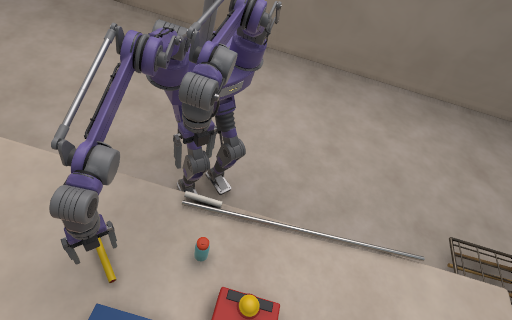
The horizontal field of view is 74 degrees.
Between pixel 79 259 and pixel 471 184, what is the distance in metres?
2.58

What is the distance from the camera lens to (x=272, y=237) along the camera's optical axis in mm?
1053

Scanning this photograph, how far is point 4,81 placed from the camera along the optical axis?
7.247 ft

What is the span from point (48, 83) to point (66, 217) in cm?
201.2

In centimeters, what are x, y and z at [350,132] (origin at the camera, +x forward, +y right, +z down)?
(254.9, 71.3, -20.8)

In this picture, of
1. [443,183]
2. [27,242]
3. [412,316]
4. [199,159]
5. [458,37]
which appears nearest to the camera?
[27,242]

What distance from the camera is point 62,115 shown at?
2.13m

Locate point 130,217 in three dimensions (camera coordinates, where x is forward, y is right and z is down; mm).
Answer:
(1004, -373, 171)

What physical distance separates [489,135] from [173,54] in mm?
2869

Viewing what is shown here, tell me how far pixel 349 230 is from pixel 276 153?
2.229 feet

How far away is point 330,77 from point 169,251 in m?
2.37

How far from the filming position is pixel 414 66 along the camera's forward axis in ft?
9.34

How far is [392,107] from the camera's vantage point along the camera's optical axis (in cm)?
283.8

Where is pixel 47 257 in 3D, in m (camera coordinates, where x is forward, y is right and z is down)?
(0.893, -0.551, 0.258)

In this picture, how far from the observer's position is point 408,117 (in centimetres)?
279.7

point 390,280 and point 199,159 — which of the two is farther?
point 199,159

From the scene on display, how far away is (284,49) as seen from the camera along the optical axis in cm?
299.5

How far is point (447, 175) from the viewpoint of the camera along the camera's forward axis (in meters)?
2.47

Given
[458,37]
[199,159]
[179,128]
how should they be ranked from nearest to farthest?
[179,128]
[199,159]
[458,37]

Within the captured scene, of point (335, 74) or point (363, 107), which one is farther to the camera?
point (335, 74)

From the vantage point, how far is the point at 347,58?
2927 millimetres

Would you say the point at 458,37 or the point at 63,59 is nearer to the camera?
the point at 63,59

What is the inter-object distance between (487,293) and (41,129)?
7.644 feet
